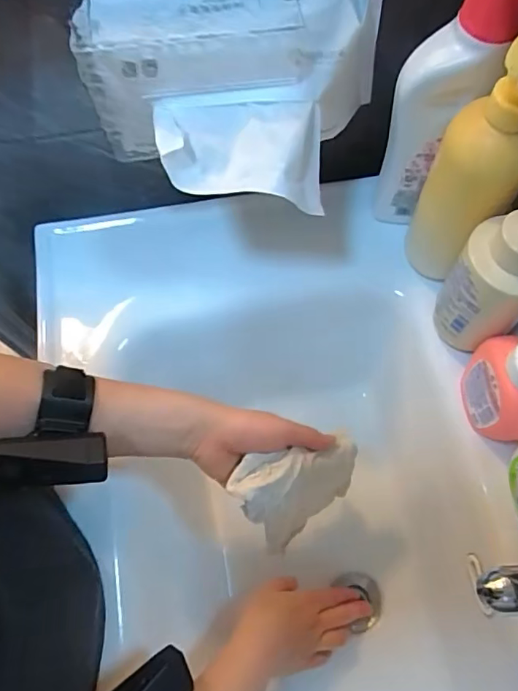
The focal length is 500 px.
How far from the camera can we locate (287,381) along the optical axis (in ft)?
1.964

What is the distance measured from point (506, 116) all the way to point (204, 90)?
0.234 metres

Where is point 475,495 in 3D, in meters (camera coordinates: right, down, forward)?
(0.246, 0.172, 0.542)

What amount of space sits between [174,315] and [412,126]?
11.84 inches

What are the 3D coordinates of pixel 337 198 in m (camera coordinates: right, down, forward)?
(0.093, -0.169, 0.588)

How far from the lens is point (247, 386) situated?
23.58 inches

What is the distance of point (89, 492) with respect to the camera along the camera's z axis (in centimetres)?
45.9

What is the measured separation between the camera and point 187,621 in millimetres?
463

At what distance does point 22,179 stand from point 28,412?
0.351 m

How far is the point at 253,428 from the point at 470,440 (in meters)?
0.281

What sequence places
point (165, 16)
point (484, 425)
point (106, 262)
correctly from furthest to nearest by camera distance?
point (106, 262) > point (484, 425) > point (165, 16)

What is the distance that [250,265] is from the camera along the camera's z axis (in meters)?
0.566

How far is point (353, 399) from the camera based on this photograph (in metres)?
0.601

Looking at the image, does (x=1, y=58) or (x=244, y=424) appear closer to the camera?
(x=244, y=424)

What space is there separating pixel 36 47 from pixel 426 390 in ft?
1.666

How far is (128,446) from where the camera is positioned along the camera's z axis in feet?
1.355

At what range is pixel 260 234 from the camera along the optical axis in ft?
1.904

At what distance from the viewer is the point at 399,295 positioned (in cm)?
53.6

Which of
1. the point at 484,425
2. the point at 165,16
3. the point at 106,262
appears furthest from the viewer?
the point at 106,262

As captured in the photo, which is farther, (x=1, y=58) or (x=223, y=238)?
(x=223, y=238)

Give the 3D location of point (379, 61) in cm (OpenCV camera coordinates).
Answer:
(14.1, -32.8, 59.2)

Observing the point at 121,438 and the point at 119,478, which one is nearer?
the point at 121,438

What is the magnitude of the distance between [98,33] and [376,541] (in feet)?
1.817
